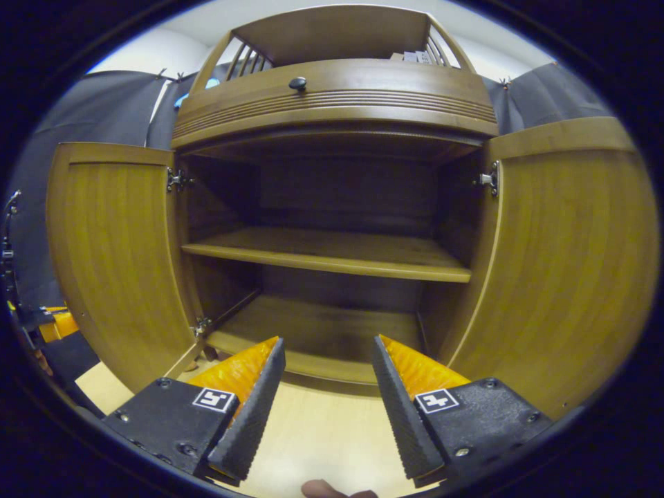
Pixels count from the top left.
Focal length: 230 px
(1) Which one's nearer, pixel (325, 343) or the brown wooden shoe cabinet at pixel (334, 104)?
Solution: the brown wooden shoe cabinet at pixel (334, 104)
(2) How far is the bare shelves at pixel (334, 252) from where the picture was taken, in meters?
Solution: 0.38 m
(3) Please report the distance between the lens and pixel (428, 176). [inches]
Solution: 20 in
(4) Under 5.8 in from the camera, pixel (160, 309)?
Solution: no
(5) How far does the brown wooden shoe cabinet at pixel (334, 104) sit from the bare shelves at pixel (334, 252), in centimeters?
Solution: 27 cm
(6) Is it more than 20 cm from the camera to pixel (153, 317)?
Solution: yes
